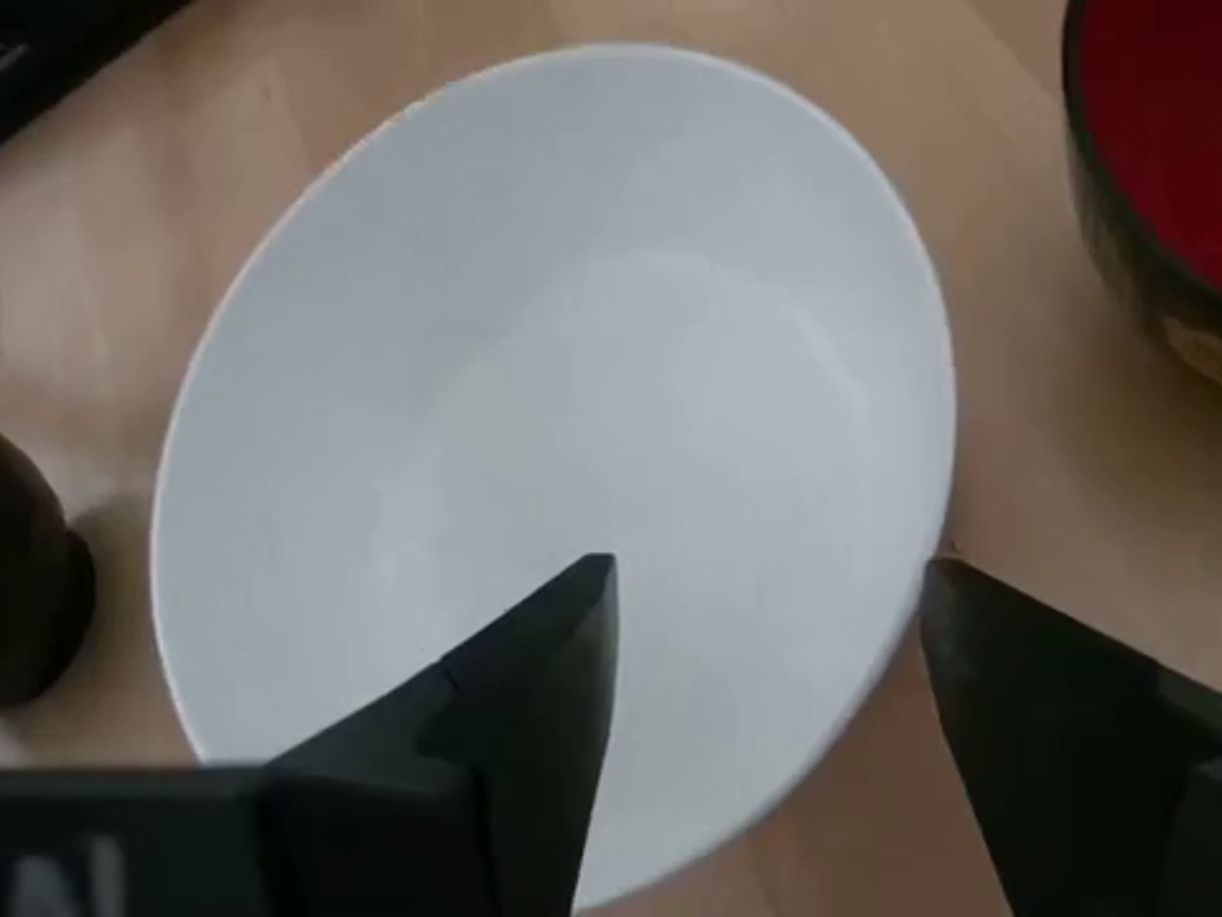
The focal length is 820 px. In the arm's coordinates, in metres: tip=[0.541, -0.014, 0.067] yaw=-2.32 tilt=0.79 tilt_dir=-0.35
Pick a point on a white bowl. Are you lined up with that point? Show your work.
White bowl: pixel (576, 342)
Going straight down, the gripper lands at: (882, 657)
Error right in the image ≈ -0.073 m
Error up in the image ≈ 0.084 m
Image right, in the arm's axes = (cos(yaw), sin(yaw)) = (cos(-2.32), sin(-2.32)) = (-0.681, -0.732)
Image up, in the arm's axes = (-sin(yaw), cos(yaw)) = (0.732, -0.681)
Move = error right · image right + error up · image up = -0.073 · (-0.681, -0.732) + 0.084 · (0.732, -0.681) = (0.111, -0.004) m
Target = tip + move = (0.541, -0.014) + (0.111, -0.004) = (0.652, -0.018) m
Length of the move = √(0.111² + (-0.004)²) = 0.111 m
Lined up (within 0.02 m)? 0.111 ≥ 0.02, so no
